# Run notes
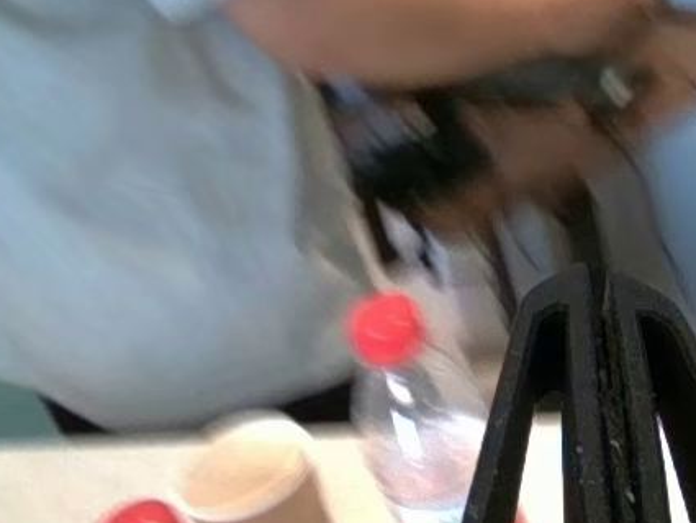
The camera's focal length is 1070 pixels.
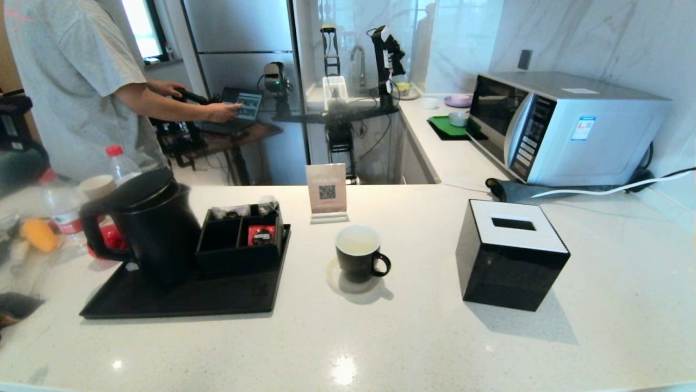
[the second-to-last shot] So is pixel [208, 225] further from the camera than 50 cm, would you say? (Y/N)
Y
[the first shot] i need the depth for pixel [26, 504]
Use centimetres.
81.2
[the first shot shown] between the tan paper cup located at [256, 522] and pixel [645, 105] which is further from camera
pixel [645, 105]
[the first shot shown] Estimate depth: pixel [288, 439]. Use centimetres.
60.8
